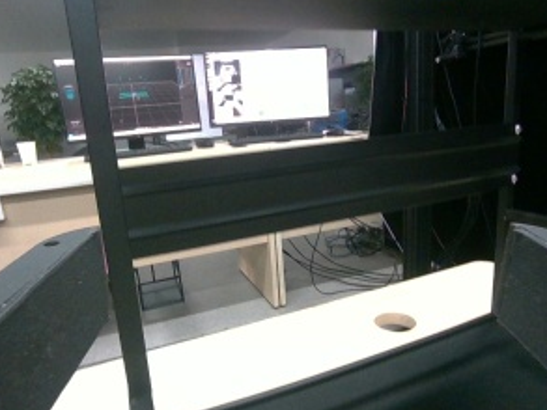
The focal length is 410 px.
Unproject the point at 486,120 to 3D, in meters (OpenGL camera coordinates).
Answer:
(0.696, 0.278, -1.334)

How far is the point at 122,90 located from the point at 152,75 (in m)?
0.164

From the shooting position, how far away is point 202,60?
6.799ft

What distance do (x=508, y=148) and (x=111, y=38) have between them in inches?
186.23

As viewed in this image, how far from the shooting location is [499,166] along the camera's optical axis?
32.8 cm

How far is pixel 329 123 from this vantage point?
227.7 centimetres

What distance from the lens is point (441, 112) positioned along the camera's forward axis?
1426 millimetres

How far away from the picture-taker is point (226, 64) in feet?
6.780

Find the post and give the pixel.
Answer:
[111, 215]

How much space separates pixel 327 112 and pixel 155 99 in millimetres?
878

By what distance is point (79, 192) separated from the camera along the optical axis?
4.739 ft

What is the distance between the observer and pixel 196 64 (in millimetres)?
2068

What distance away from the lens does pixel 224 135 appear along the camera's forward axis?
83.93 inches

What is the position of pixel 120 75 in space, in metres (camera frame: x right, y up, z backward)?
(-0.707, 0.599, -1.868)

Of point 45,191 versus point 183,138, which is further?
point 183,138

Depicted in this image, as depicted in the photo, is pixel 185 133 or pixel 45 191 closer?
pixel 45 191

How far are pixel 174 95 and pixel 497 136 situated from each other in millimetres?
1888

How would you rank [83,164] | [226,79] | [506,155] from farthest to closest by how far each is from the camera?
[226,79] → [83,164] → [506,155]
